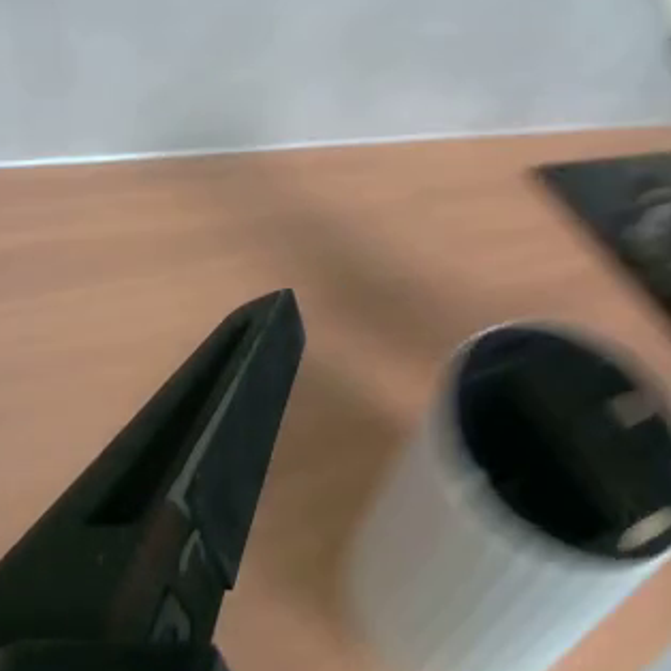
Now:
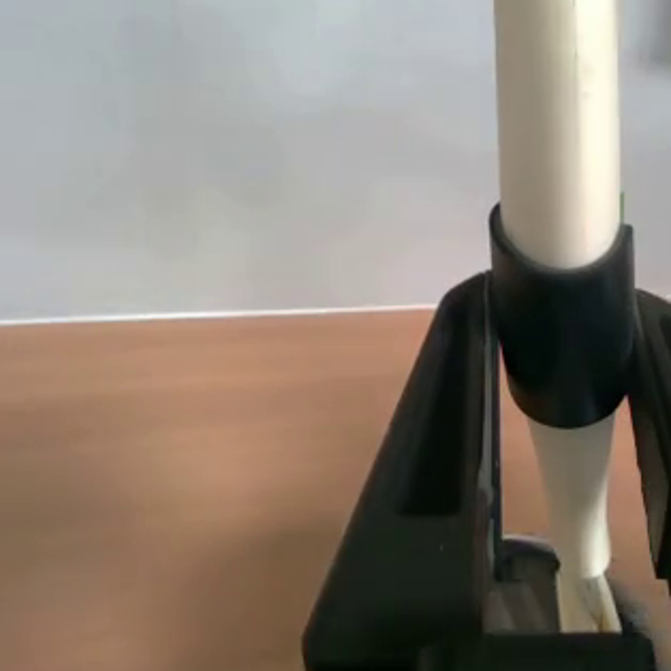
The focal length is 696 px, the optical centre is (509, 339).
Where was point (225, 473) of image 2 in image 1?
[156, 334]
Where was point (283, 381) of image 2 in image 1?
[183, 236]
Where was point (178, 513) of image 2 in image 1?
[122, 379]
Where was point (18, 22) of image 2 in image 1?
out of view
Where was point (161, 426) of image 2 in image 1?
[67, 294]
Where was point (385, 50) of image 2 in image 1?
out of view
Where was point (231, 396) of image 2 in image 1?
[133, 256]
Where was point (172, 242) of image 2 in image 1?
[15, 87]
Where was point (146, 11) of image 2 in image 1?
out of view
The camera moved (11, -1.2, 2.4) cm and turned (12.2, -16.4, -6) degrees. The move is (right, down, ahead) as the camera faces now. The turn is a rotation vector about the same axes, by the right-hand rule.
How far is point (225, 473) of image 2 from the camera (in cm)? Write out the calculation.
Match in image 1: (156, 334)
Lens distortion: small
With the camera's turn undone = (156, 334) rotated by (-12.2, 16.4, 6) degrees = (372, 454)
Disparity in x = 372 - 225 = 147 px
Pixels from centre = 372 - 509 = -137 px
Depth = (focal length * move right - pixels from centre * move ahead) / disparity = (696 * 11 - (-137) * 2.4) / 147 = (7656 - (-328.8)) / 147 = 7984.8 / 147 = 54.3 cm
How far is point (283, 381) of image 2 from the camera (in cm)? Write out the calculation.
Match in image 1: (183, 236)
Lens distortion: small
With the camera's turn undone = (183, 236) rotated by (-12.2, 16.4, 6) degrees = (409, 368)
Disparity in x = 409 - 283 = 126 px
Pixels from centre = 409 - 509 = -100 px
Depth = (focal length * move right - pixels from centre * move ahead) / disparity = (696 * 11 - (-100) * 2.4) / 126 = (7656 - (-240)) / 126 = 7896 / 126 = 62.7 cm
